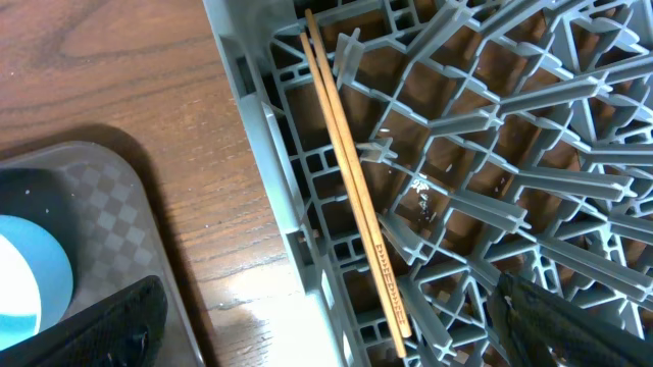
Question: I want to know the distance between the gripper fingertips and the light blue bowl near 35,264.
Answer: Roughly 23.1 cm

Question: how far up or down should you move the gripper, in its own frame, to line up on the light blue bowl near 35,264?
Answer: 7.0 cm down

